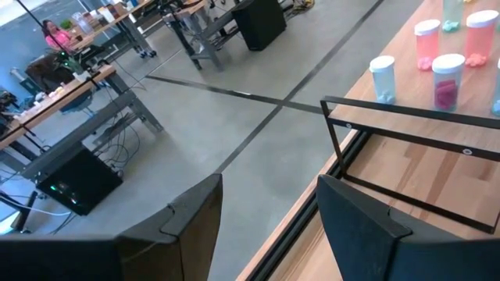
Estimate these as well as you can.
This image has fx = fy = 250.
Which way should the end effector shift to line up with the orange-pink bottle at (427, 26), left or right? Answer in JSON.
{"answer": "right"}
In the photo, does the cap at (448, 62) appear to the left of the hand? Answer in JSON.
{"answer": false}
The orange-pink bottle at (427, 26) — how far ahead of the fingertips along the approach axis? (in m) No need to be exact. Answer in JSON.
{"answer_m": 0.24}
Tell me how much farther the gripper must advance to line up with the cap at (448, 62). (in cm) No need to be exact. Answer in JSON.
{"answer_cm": 17}
